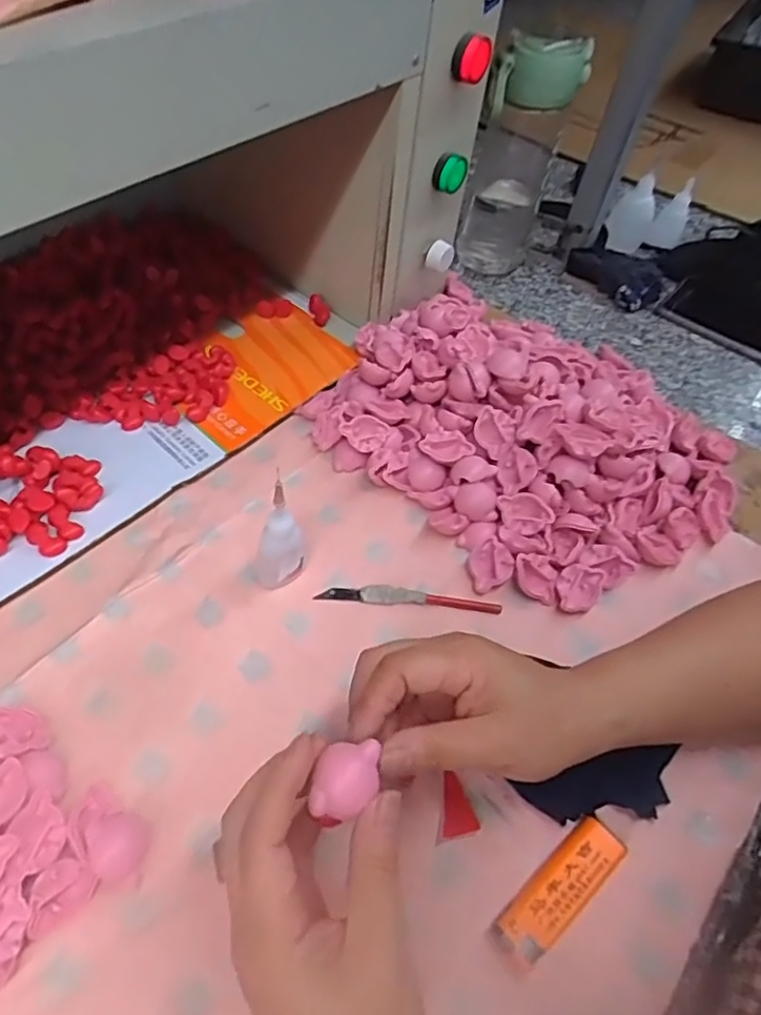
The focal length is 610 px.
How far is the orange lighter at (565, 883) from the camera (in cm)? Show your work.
Edge pixels: (613, 830), (507, 954)
Actual span across the view ≈ 8.0 cm
Span in the image = sqrt((613 - 507)^2 + (954 - 830)^2) = 163 px
Depth = focal length * actual span / span in the image = 610 * 8.0 / 163 = 29.9 cm
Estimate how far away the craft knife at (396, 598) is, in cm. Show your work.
Edge pixels: (323, 591), (500, 604)
Actual span across the view ≈ 11.9 cm
Span in the image = sqrt((500 - 323)^2 + (604 - 591)^2) = 177 px
Depth = focal length * actual span / span in the image = 610 * 11.9 / 177 = 41.0 cm
